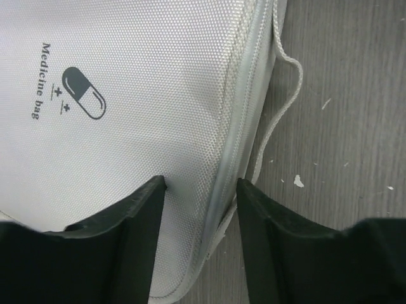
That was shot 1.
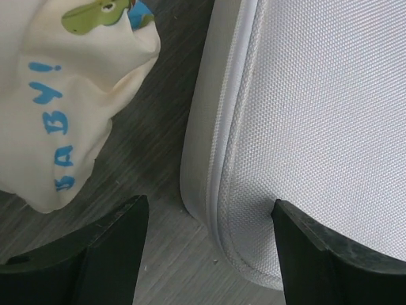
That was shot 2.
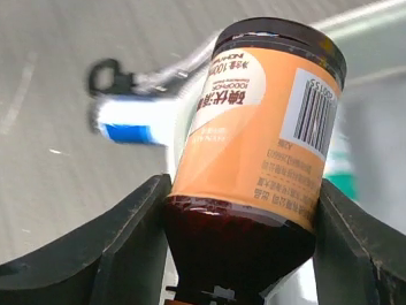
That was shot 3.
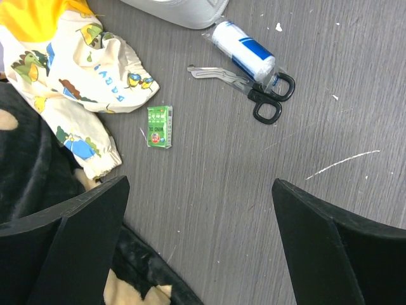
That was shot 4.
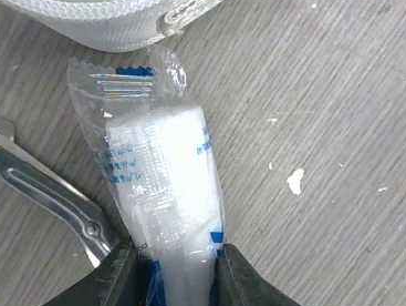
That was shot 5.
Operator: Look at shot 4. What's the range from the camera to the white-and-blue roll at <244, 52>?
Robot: 28.4 cm.
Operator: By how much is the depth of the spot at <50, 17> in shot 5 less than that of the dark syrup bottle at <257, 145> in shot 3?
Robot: 3.3 cm.
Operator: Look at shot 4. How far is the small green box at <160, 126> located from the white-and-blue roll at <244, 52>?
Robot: 15.1 cm.
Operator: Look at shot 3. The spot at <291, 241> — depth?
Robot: 11.7 cm.
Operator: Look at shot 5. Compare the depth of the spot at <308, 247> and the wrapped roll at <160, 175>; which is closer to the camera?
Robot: The wrapped roll at <160, 175>.
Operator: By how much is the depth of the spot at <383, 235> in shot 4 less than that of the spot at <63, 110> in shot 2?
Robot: 6.6 cm.
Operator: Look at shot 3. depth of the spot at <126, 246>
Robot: 9.4 cm.
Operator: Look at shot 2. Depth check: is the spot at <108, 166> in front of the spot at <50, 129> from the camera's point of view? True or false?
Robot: False.
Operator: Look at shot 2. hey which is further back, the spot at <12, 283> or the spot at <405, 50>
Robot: The spot at <405, 50>.
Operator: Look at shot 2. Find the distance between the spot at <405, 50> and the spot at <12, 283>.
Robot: 19.6 cm.
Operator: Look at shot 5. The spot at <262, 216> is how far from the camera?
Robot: 18.3 cm.
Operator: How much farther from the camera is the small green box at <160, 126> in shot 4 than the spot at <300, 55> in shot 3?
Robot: 22.5 cm.
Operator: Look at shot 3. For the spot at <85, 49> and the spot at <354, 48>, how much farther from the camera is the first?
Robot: 18.3 cm.
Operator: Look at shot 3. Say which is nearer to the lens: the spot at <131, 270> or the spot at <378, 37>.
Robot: The spot at <131, 270>.
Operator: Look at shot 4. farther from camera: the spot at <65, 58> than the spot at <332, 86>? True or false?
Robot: True.
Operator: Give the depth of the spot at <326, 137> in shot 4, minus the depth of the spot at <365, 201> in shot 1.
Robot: 9.6 cm.
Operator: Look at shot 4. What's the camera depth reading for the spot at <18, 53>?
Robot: 37.4 cm.
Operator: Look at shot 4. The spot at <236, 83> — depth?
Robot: 32.0 cm.
